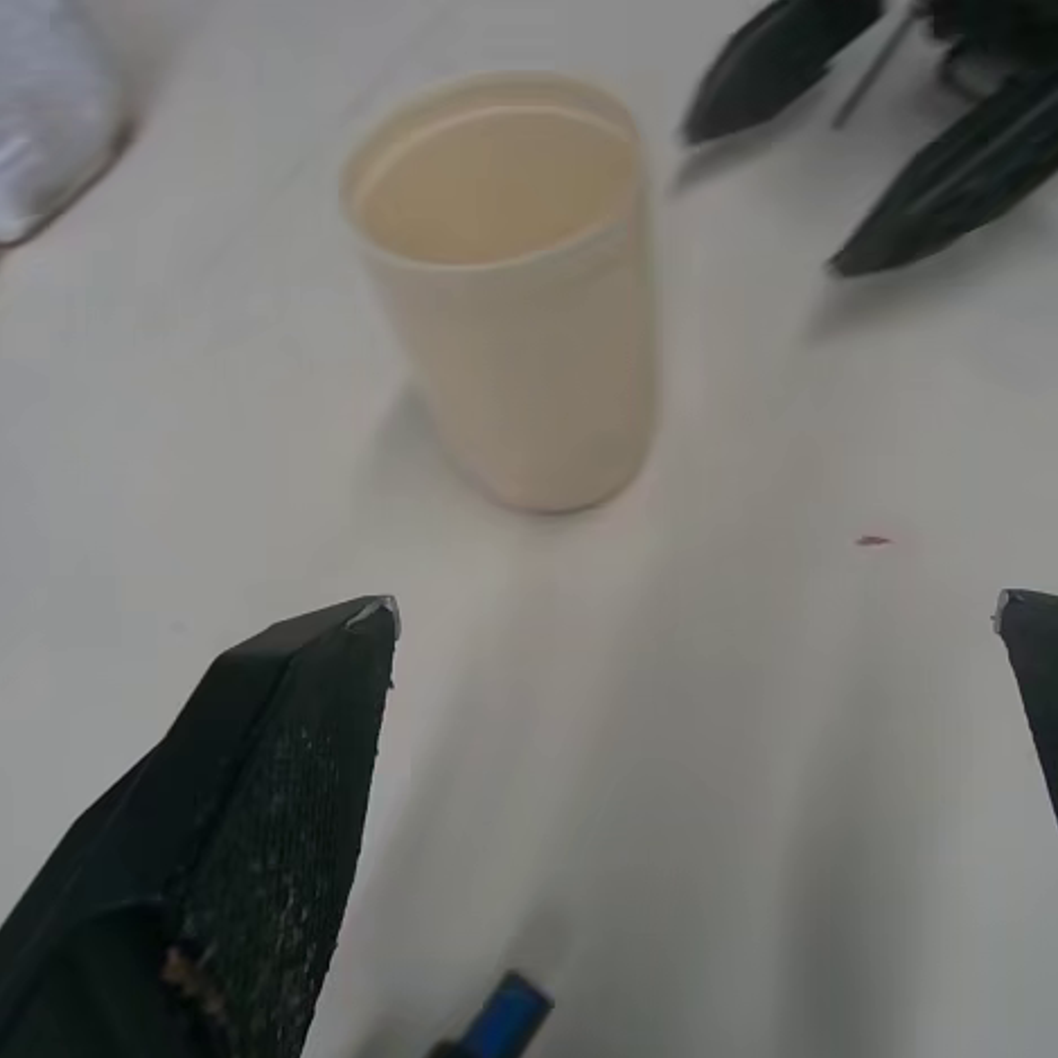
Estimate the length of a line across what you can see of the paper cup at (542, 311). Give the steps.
Actual size: about 9.9 cm
Opposite edges: (457, 82), (612, 496)
Size in the image = sqrt((612 - 457)^2 + (496 - 82)^2) = 442 px
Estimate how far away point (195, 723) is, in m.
0.069
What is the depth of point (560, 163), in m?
0.202
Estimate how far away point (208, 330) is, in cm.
27.3
